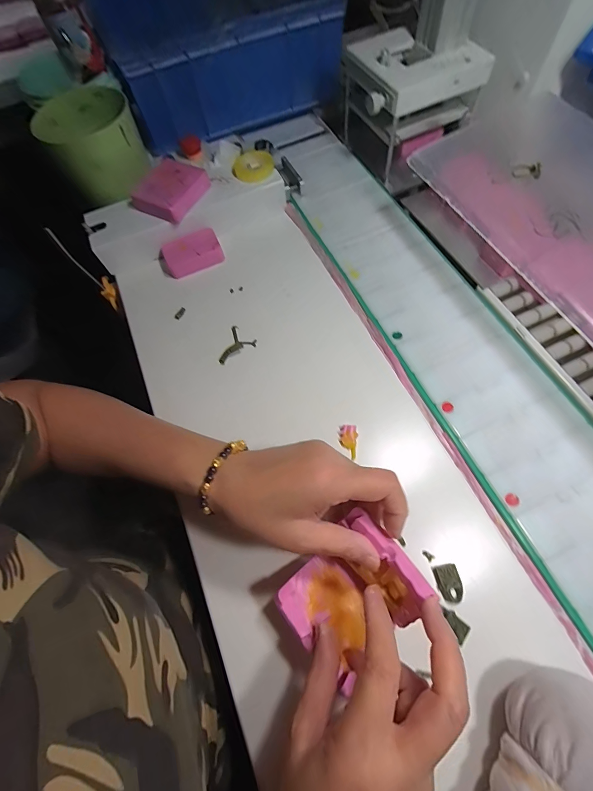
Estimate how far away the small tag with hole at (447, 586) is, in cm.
27.5
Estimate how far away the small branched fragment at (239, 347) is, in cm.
38.1
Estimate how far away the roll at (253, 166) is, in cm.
44.8
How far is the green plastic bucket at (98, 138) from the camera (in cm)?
44.6
